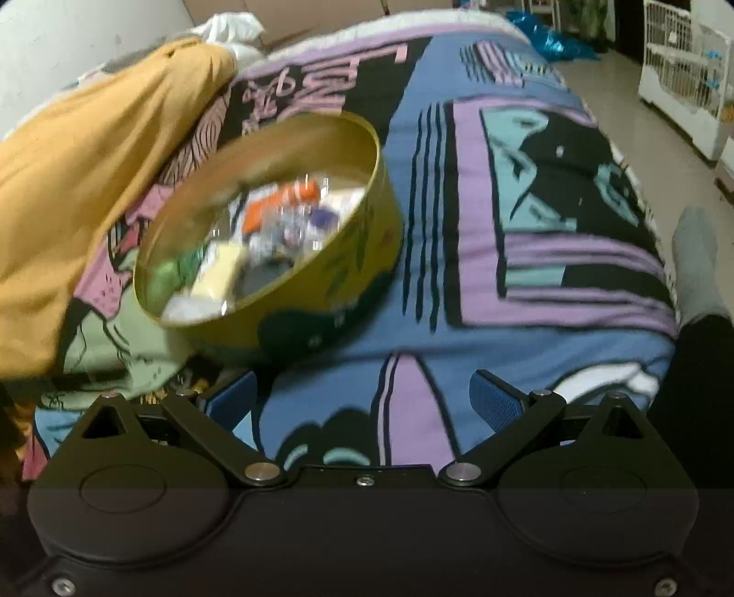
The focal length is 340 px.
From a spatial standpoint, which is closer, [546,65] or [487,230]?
[487,230]

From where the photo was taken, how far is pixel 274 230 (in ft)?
0.99

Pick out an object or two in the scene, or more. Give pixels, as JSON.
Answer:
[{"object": "tiled floor", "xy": [651, 120]}]

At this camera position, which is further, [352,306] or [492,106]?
[492,106]

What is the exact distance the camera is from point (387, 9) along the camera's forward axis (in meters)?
1.52

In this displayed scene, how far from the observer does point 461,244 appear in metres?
0.28

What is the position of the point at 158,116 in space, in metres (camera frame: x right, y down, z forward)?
(-0.418, -0.347, 0.538)

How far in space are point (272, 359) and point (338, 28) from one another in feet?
7.13

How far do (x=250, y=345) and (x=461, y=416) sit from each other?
15.6cm

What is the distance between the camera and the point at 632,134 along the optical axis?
1085 millimetres

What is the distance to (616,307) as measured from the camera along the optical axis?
0.707 feet

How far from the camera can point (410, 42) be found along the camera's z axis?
0.58m

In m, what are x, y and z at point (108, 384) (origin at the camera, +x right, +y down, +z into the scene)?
(-0.308, 0.116, 0.314)

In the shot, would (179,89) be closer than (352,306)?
No

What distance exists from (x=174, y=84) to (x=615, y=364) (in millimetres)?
864

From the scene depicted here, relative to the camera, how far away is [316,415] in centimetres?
23.5

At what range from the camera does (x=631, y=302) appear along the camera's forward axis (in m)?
0.22

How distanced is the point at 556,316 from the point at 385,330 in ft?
0.43
